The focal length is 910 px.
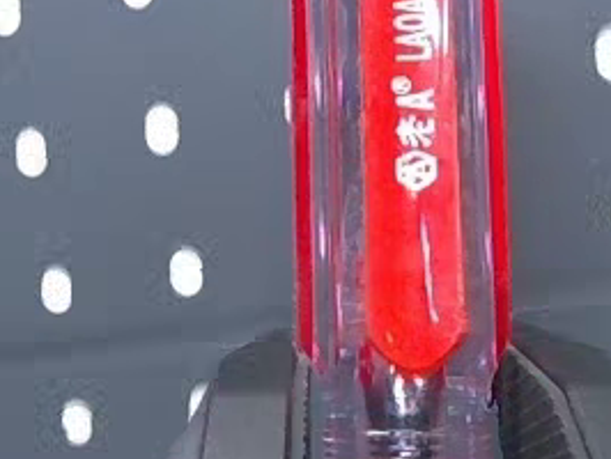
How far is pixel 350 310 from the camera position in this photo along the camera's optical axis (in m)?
0.092

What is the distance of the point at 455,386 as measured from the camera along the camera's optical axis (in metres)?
0.089

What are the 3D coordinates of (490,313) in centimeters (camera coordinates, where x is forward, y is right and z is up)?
(9.2, 1.9, -0.9)

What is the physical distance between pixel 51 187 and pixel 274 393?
9.1cm

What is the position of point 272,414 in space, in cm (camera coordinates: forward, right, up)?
(7.7, -0.3, -1.6)

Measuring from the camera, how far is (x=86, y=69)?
15.7cm

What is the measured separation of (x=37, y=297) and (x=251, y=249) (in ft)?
0.130

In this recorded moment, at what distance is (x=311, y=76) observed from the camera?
9.8 cm

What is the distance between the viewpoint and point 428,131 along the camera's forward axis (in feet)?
0.298

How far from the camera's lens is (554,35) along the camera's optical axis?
0.469ft

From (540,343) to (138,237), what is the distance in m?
0.085

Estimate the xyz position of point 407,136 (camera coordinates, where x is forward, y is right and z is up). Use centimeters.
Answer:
(9.1, 1.0, 0.9)

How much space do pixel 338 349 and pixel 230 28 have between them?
3.03 inches

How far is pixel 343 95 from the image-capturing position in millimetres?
94

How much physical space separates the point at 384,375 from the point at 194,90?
79 millimetres

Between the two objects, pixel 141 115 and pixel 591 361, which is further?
pixel 141 115

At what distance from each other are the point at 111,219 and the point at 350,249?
0.246 ft

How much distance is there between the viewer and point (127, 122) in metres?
0.156

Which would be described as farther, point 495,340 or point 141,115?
point 141,115

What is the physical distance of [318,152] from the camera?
0.097 metres

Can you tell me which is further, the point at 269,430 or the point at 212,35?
the point at 212,35
